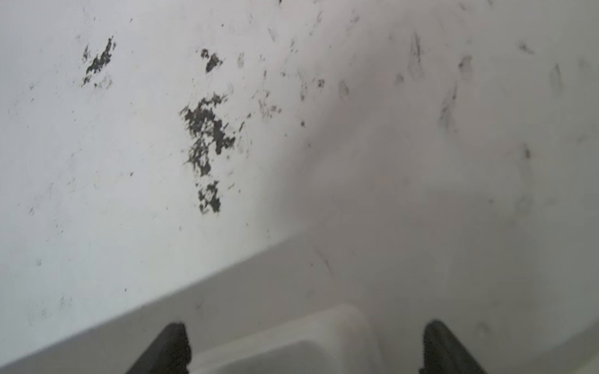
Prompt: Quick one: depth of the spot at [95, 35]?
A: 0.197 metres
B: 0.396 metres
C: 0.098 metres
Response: A

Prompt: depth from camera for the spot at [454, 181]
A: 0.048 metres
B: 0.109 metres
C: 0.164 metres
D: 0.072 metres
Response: B

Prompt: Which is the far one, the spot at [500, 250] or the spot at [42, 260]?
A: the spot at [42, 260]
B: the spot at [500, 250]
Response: A

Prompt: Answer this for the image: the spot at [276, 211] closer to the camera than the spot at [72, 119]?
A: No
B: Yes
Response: B

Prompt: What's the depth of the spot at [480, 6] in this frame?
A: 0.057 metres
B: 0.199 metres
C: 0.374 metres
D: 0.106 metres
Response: D

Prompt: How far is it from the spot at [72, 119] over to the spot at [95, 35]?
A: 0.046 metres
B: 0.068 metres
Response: A

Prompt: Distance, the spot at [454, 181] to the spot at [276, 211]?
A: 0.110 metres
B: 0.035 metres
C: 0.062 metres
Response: C

